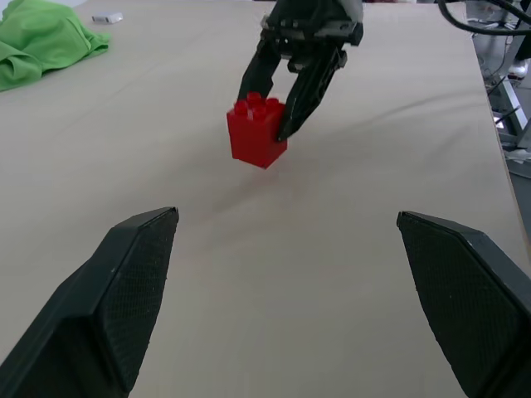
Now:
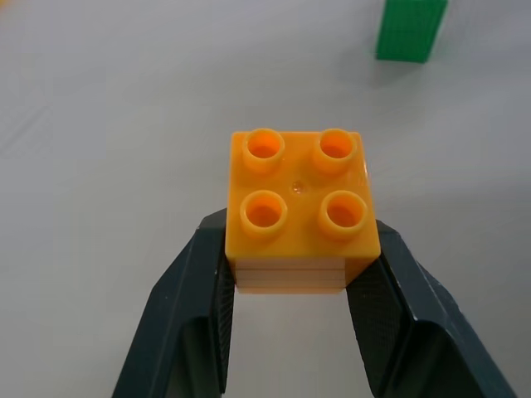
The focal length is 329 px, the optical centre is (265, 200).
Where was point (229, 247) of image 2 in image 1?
moved
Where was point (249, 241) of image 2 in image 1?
moved
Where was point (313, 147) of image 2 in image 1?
moved
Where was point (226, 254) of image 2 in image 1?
on the gripper
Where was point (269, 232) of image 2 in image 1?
moved
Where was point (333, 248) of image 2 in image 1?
moved
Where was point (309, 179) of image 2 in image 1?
moved
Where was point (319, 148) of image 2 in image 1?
moved
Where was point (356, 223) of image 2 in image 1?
moved
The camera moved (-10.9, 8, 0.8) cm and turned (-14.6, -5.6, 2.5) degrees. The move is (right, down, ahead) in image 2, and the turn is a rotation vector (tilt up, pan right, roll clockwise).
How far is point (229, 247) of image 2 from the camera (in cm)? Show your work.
In image 1: it moved, so can't triangulate
Estimated depth ≈ 7.2 cm
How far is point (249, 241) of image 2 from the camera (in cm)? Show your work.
In image 1: it moved, so can't triangulate
Estimated depth ≈ 7.2 cm
